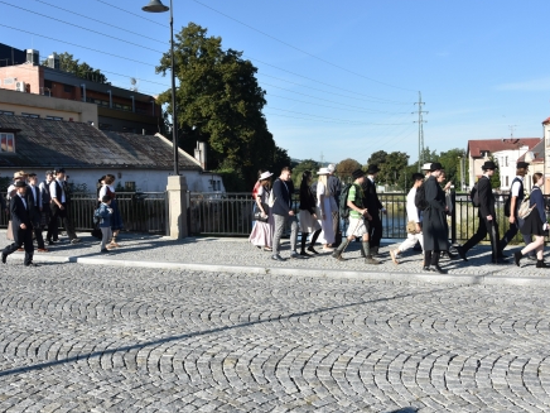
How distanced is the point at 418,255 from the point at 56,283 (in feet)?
22.3

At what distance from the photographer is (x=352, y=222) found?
12129 millimetres

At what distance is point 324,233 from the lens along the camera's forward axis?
14.1 m

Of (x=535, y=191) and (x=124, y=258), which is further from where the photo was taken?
(x=124, y=258)

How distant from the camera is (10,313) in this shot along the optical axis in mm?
8264

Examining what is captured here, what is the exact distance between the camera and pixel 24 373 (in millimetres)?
5705

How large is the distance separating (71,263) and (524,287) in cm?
867

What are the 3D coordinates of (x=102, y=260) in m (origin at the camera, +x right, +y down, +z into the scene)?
(-3.47, 1.09, 13.52)

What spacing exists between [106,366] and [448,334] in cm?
345

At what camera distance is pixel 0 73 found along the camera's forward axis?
6694cm

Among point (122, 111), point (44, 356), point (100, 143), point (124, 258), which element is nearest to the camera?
point (44, 356)

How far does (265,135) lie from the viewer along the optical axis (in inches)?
2303

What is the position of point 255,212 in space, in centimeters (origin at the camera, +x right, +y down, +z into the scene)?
(-41, 13, 1425)

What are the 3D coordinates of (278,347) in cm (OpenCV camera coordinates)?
(3, 136, 647)

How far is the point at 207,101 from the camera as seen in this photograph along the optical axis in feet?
181

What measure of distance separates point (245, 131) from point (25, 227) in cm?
4398

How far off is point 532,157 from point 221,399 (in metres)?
78.7

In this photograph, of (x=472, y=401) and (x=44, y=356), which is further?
(x=44, y=356)

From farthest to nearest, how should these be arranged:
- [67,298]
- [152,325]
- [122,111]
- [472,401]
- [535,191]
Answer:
1. [122,111]
2. [535,191]
3. [67,298]
4. [152,325]
5. [472,401]

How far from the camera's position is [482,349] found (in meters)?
6.32

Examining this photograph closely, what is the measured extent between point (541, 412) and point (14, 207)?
10354 mm

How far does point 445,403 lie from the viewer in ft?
15.8

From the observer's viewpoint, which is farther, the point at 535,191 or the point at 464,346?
the point at 535,191
